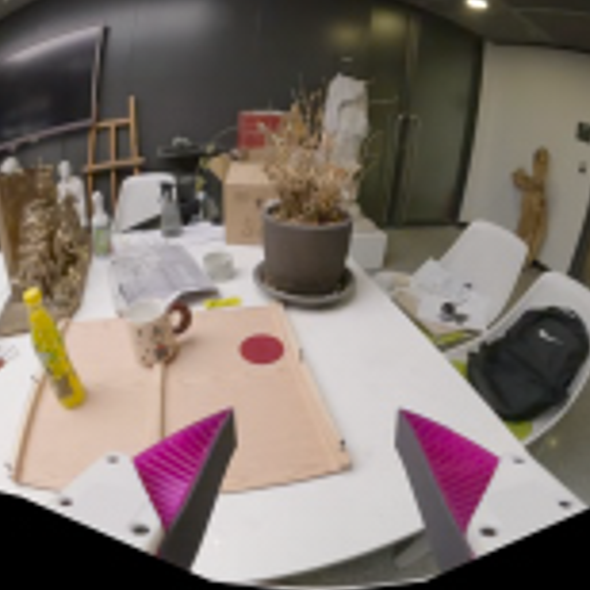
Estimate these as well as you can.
The depth of the brown mat @ (178, 411) is 52 centimetres.
From the white table @ (350, 362) to the potted dry plant @ (304, 220) it is 35 centimetres.
From where the picture was taken, the white table @ (350, 362) is about 66 centimetres away.
A string stretched from the point at (55, 327) to the point at (67, 116) would measure 243 centimetres.
From the lens, the point at (55, 327) is about 44 centimetres away.
The distance separating the yellow bottle @ (51, 346) and the point at (158, 44) is roughly 256 centimetres.
The point at (67, 116) is at a depth of 183 centimetres.
The potted dry plant @ (304, 220) is at a depth of 79 centimetres.
